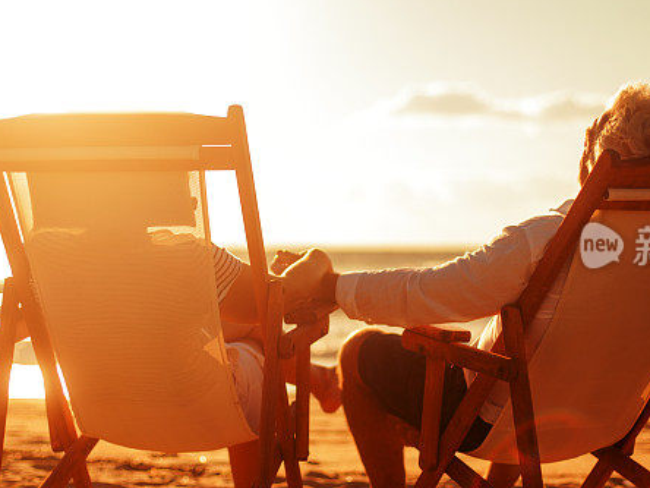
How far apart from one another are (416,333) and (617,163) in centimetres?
89

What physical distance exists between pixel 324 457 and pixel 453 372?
9.10 ft

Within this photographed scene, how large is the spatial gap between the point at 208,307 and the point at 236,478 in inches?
33.9

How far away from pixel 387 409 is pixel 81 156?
152 cm

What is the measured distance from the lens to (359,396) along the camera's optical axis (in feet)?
11.8

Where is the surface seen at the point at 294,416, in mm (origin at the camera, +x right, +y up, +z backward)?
(-102, -586, -3135)

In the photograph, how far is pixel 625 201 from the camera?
2.60 m

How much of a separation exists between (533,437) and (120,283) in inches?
51.8

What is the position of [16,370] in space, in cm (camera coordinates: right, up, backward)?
(-361, -148, -1081)

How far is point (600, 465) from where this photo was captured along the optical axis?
337 centimetres

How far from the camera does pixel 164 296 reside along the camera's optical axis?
275 centimetres

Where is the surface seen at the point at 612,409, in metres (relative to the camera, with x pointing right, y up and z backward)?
(0.94, -0.54, -3.02)

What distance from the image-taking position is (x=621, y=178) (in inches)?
98.9

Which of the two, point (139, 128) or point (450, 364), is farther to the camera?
point (450, 364)

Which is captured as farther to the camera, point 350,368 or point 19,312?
point 350,368

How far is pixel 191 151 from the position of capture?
2.67 meters

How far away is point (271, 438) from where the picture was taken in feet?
9.52

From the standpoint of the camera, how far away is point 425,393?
315cm

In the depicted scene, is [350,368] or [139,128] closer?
[139,128]

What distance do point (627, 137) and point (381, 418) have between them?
4.80 feet

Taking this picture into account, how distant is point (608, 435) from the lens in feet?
10.3
